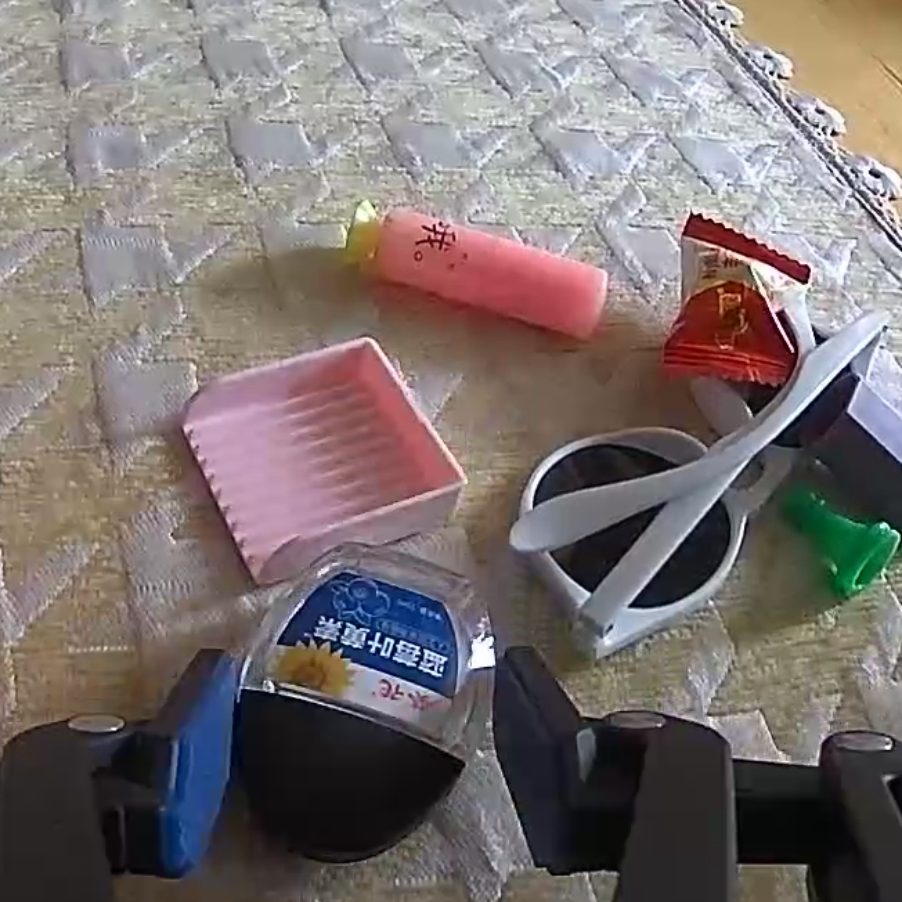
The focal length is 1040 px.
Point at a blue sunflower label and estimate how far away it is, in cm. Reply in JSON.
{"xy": [368, 675], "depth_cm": 13.8}
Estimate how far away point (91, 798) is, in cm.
8.3
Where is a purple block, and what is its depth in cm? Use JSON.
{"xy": [897, 454], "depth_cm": 20.2}
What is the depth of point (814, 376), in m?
0.201
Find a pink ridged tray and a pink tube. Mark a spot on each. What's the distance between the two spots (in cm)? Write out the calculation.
Pink ridged tray: pixel (320, 454), depth ≈ 20.4 cm
Pink tube: pixel (489, 267), depth ≈ 22.9 cm
Difference across the image ≈ 5.5 cm
Depth difference = 22.9 − 20.4 = 2.5 cm
Straight-line distance = √(difference across the image² + depth difference²) = √(5.5² + 2.5²) = 6.0 cm
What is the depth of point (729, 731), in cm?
17.6
